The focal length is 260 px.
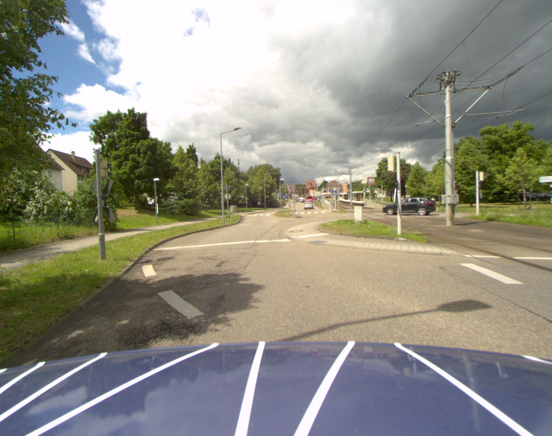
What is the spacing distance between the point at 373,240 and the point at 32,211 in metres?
17.8

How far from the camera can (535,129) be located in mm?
44393

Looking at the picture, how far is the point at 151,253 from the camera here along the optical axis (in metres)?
10.2

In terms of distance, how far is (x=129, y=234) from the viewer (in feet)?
51.0

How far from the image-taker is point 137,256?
8.94 meters

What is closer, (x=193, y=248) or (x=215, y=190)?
(x=193, y=248)

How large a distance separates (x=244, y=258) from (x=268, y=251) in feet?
3.75

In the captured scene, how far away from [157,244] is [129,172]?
16434mm

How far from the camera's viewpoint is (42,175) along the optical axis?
13.8ft

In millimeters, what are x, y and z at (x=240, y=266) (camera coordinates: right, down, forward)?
(-1011, 1340, 7365)

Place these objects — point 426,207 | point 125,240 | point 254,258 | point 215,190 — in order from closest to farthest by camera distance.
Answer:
point 254,258 < point 125,240 < point 426,207 < point 215,190

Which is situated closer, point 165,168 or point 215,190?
point 165,168

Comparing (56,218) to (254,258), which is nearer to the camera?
(254,258)

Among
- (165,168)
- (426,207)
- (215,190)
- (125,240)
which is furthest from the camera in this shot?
(215,190)

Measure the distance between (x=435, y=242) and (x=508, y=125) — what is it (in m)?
52.8

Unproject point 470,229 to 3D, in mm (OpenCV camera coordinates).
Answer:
(8935, 521, 12740)

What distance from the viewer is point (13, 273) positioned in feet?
20.5

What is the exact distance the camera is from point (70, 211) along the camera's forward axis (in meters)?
16.1

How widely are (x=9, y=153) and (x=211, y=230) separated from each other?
1622 cm

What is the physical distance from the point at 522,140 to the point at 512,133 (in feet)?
7.88

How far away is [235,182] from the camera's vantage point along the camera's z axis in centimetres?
4855

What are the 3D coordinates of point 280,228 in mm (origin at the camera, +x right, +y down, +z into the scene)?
(191, 668, 18050)

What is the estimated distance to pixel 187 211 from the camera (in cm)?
3216
